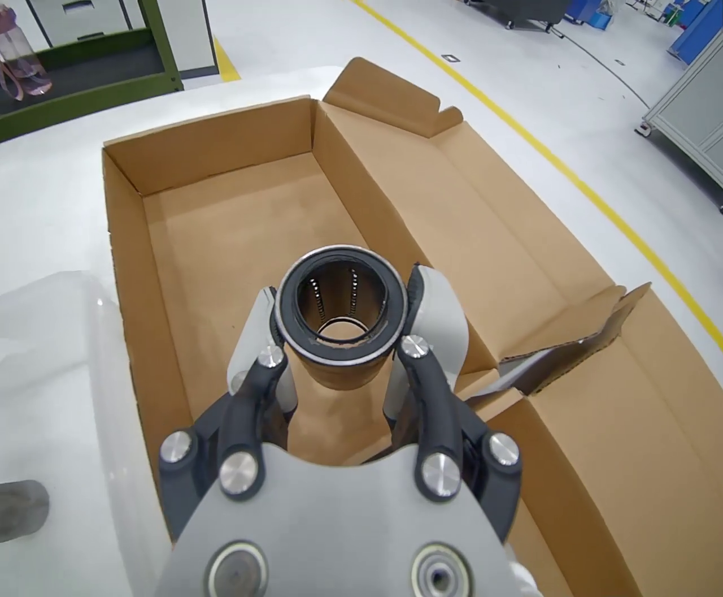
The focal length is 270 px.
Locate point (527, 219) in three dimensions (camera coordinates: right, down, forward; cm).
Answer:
(23.3, -9.0, 34.4)

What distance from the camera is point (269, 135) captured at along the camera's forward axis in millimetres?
298

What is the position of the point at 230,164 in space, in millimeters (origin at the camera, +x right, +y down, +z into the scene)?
(-138, -142, 305)

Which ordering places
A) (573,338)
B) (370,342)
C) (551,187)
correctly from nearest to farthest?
(370,342)
(573,338)
(551,187)

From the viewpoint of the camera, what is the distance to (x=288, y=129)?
0.302 metres

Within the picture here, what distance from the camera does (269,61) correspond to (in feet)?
5.008

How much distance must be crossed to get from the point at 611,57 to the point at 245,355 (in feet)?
15.731

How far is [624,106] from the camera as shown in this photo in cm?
207.3

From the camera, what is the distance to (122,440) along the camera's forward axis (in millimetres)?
122

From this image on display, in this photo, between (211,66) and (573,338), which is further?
(211,66)

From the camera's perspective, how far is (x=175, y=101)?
36.7 centimetres

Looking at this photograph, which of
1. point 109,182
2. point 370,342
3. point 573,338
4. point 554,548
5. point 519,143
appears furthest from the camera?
point 519,143

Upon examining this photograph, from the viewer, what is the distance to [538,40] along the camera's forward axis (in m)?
2.427

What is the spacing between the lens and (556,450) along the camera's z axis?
16.2 cm

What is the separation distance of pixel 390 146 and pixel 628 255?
1.585m

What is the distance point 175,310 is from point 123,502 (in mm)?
161

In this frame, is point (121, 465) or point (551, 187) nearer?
point (121, 465)

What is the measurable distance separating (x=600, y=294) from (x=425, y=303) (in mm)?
316

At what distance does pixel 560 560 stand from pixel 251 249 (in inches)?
14.67

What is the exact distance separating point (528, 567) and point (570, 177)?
6.012ft

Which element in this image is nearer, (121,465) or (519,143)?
(121,465)

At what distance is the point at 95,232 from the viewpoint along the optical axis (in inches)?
10.68

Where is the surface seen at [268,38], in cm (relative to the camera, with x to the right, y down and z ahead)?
(-53.3, -161.5, 165.4)
